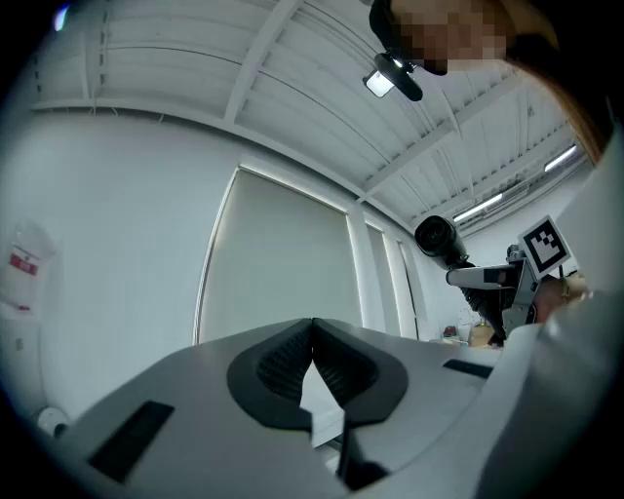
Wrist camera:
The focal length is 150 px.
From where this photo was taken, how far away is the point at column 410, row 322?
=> 2.08 metres
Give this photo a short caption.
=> Upward wrist-camera view of a white room
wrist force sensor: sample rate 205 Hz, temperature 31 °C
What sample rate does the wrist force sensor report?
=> 205 Hz
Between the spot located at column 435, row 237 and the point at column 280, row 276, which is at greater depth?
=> The point at column 280, row 276
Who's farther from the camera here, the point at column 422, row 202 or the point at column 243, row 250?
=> The point at column 422, row 202
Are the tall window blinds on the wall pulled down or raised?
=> The blinds are pulled down.
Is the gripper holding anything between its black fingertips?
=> No, there is nothing visible held between the fingertips.
